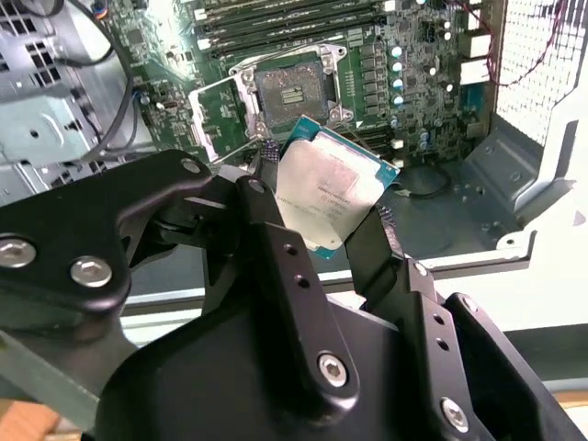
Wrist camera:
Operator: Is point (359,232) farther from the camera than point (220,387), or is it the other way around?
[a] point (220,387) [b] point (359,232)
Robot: b
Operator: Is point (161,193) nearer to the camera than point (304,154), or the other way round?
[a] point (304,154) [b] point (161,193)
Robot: b
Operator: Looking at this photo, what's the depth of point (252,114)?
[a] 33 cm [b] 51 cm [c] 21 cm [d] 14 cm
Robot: a
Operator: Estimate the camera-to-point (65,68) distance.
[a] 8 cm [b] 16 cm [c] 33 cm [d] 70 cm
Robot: c
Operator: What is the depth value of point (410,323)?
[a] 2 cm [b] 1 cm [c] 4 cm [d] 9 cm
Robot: d
